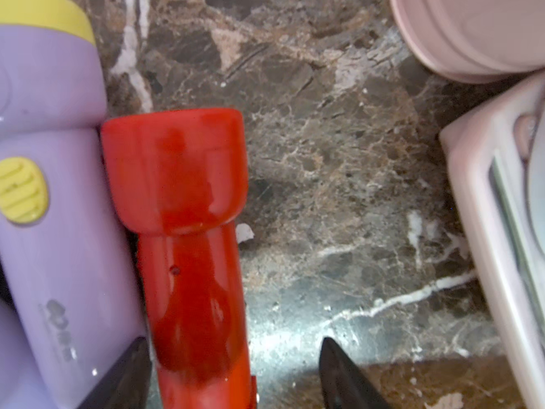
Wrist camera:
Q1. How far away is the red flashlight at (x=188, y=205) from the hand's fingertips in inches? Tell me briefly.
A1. Something like 2.0 inches.

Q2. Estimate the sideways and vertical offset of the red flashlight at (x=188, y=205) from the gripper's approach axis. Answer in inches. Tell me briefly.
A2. Move 0.5 inches to the left and 2.0 inches up.

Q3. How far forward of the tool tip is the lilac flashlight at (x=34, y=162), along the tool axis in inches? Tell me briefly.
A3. Roughly 0.3 inches.

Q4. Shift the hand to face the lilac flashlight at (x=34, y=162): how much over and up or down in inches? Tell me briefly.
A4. That's 2.1 inches to the left and 2.4 inches up.

